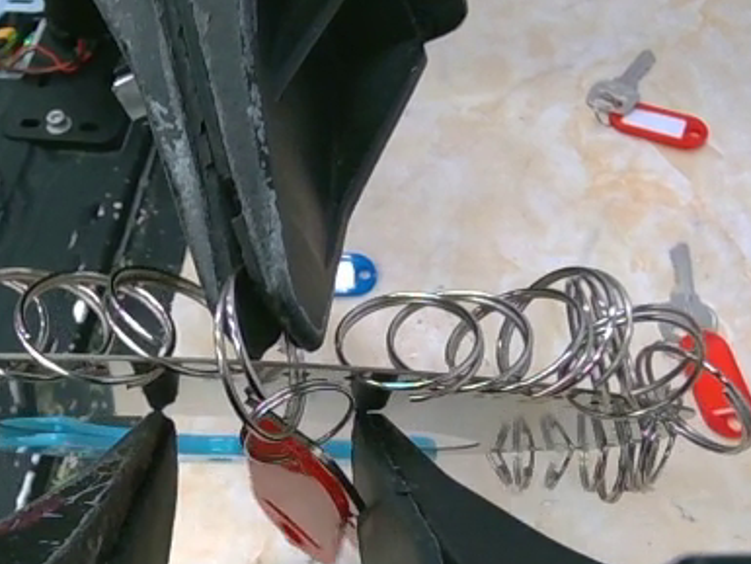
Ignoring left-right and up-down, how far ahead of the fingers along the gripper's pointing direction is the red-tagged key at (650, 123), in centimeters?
24.8
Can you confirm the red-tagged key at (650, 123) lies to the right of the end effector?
yes
